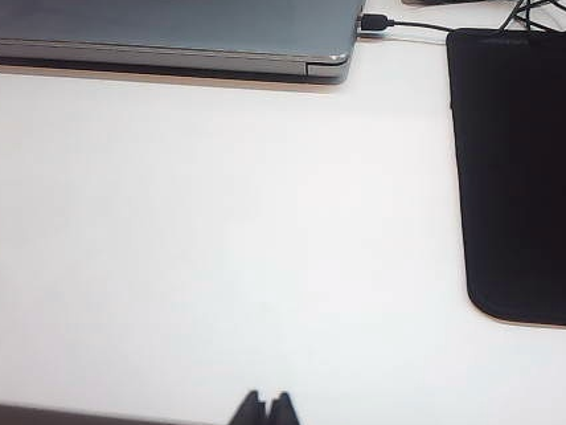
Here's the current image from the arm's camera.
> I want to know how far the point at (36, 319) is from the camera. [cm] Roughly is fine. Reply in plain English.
The distance from the camera to the point at (36, 319) is 27cm.
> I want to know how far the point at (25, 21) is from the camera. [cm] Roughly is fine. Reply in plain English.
The distance from the camera to the point at (25, 21) is 46cm.
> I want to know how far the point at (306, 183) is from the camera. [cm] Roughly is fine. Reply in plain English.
The distance from the camera to the point at (306, 183) is 33cm.
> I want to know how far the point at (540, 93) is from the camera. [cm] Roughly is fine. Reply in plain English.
The distance from the camera to the point at (540, 93) is 39cm.
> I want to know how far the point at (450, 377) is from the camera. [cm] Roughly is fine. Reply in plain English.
The distance from the camera to the point at (450, 377) is 24cm.
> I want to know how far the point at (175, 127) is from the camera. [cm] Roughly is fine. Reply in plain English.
The distance from the camera to the point at (175, 127) is 38cm.
